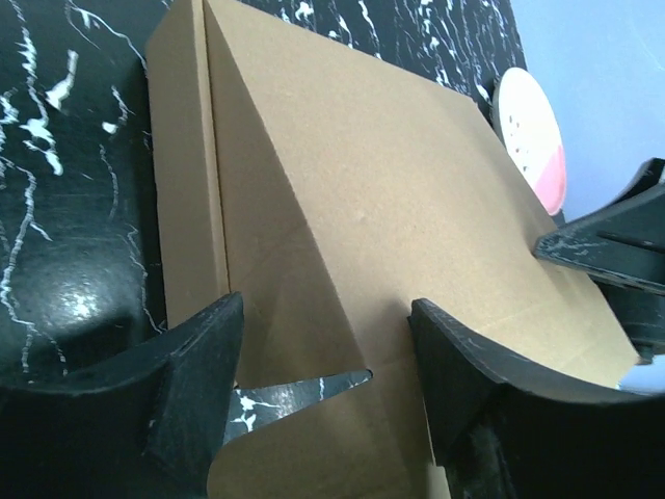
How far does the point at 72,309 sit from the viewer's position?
0.605ft

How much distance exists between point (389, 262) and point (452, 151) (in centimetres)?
13.1

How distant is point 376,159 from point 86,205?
141mm

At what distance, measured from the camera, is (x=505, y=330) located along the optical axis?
0.616ft

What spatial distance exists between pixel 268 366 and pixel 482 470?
88 mm

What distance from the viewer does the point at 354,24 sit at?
0.353 metres

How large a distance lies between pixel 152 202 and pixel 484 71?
0.469m

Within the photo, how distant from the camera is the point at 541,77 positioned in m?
0.655

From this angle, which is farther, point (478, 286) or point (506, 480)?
point (478, 286)

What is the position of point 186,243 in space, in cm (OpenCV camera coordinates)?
(-6.8, -0.4, 18.5)

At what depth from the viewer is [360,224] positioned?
0.521ft

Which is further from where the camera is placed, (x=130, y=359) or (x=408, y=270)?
(x=408, y=270)

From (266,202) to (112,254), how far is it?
98 millimetres

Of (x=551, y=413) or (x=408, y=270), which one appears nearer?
(x=551, y=413)

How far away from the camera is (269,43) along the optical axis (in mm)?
188

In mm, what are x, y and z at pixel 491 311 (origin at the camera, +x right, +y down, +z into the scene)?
(74, 27, 188)

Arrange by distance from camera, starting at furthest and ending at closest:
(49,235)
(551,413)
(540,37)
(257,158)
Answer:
(540,37), (49,235), (257,158), (551,413)

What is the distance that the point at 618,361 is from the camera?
0.261 m

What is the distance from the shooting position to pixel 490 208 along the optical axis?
0.814 feet

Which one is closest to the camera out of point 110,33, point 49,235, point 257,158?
point 257,158

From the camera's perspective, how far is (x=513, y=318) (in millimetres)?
197

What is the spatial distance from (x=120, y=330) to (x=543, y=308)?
0.735ft

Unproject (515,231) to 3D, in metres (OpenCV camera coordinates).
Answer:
(0.115, -0.014, 0.255)
